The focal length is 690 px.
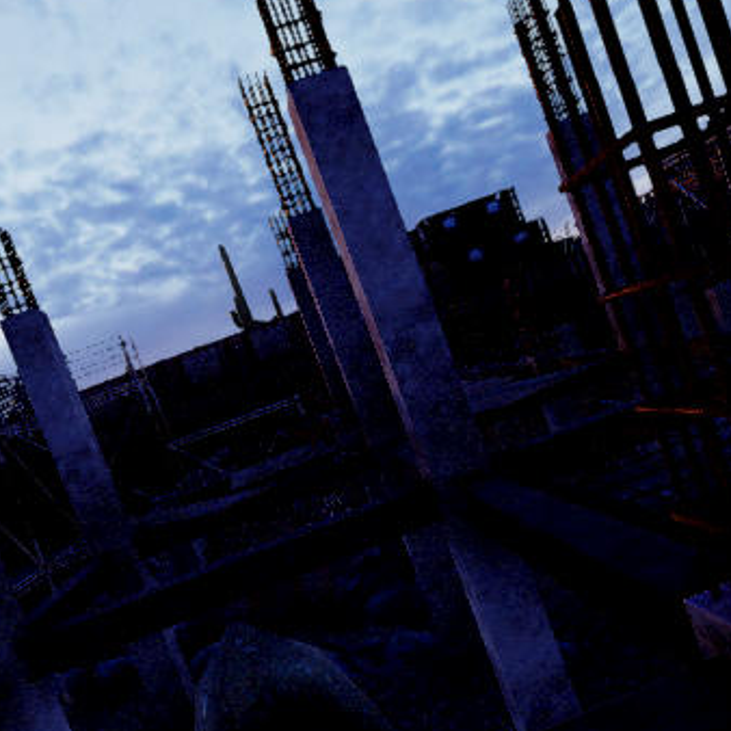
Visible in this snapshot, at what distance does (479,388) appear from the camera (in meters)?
15.5

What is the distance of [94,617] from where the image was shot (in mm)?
6507

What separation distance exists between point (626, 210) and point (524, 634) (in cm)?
555

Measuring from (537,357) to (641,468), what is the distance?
4.10 m

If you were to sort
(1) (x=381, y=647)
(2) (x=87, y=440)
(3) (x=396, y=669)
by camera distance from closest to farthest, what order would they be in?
1. (2) (x=87, y=440)
2. (3) (x=396, y=669)
3. (1) (x=381, y=647)

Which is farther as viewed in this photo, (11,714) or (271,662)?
(271,662)

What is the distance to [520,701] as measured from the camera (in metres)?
6.82

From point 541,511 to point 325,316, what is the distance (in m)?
7.58

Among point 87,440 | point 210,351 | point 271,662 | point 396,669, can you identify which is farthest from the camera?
point 210,351

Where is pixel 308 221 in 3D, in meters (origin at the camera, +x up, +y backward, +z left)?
(2.38, -11.85, 0.98)

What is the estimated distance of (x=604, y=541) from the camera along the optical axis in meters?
3.73

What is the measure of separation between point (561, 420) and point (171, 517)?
990 centimetres

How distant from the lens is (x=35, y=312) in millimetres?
11266

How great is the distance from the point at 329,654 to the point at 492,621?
7787mm

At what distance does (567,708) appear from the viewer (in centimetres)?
687

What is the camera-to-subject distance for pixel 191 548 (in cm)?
1617

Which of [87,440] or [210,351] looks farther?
[210,351]

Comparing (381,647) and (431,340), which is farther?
(381,647)

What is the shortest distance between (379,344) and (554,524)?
10.5 ft

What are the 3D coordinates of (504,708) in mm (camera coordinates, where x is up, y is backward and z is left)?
(-5361, -10472, -2166)

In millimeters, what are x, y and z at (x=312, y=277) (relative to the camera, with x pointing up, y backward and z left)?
(1442, -11813, 911)

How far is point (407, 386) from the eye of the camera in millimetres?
6846

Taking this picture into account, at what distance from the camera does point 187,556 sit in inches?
636
